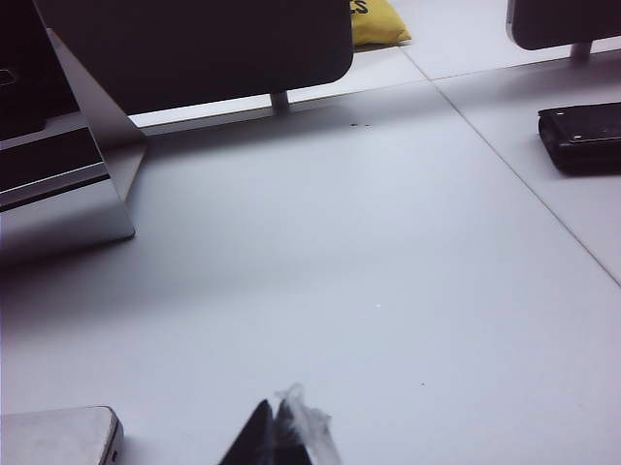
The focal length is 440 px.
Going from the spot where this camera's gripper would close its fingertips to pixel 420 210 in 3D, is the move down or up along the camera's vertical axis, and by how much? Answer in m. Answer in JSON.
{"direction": "up", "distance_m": 0.054}

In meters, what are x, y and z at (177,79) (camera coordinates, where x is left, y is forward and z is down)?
(0.174, 0.554, -0.189)

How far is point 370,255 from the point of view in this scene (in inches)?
12.75

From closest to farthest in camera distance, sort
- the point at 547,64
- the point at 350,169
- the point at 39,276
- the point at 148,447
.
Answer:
the point at 148,447
the point at 39,276
the point at 350,169
the point at 547,64

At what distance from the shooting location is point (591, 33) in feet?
1.86

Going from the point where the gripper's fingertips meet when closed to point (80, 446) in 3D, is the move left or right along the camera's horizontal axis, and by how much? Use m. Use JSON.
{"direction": "left", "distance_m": 0.103}

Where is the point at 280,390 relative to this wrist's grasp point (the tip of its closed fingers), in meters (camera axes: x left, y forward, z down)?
(0.010, 0.146, 0.050)

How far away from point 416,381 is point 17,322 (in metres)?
0.28

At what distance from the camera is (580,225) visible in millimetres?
320

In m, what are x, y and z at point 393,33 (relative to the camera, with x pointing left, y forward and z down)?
(-0.130, 0.744, -0.332)

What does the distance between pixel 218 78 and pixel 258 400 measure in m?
0.44

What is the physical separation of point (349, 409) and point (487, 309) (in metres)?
0.11

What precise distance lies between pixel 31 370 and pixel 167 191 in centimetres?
21.3

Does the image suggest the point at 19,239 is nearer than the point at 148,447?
No

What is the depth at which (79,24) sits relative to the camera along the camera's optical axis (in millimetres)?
510

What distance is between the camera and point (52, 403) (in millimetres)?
255

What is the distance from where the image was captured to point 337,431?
21.9 cm

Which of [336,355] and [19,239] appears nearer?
[336,355]

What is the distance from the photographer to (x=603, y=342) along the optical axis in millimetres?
240

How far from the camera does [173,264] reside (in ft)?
1.13

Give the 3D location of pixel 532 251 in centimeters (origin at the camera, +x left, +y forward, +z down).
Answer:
(-14.9, 30.5, 1.4)

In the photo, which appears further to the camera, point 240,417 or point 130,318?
point 130,318

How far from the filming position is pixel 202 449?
0.22 m

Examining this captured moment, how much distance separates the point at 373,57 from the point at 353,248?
49.1 centimetres

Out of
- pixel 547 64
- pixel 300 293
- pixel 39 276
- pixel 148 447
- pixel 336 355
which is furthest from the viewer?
pixel 547 64

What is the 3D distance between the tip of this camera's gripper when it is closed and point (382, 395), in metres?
0.15

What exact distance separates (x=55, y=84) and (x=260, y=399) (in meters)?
0.25
